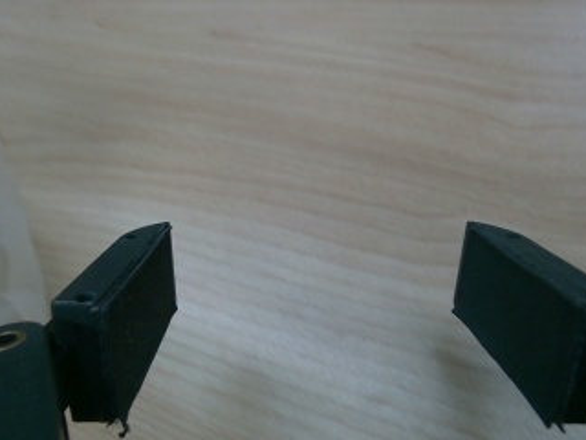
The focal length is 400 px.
(1) Depth of point x=467, y=303 from the viewer? Tell me briefly.
Solution: It's 98 mm away.
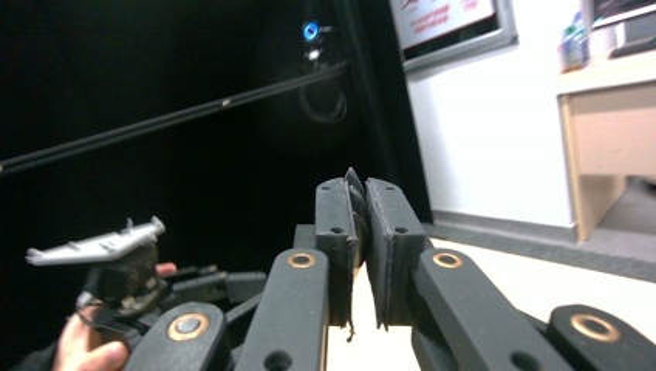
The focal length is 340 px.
(2) Depth of point x=163, y=176 from the viewer? Tell me briefly.
Solution: It's 1271 mm away.
